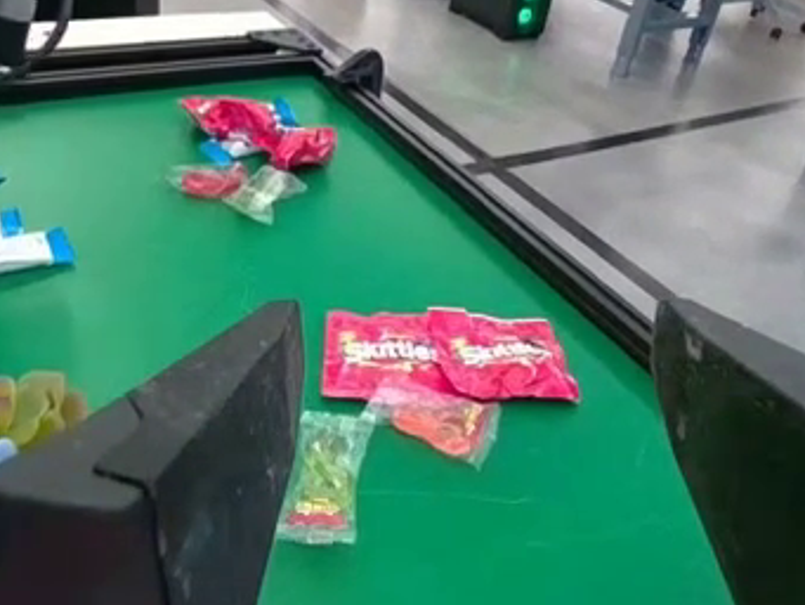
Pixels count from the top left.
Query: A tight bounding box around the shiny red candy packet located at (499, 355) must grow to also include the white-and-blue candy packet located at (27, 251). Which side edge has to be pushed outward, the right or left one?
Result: left
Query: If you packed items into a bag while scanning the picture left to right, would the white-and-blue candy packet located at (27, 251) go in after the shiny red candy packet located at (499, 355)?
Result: no
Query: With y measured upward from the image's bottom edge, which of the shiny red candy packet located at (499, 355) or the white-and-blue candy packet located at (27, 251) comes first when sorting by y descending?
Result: the white-and-blue candy packet
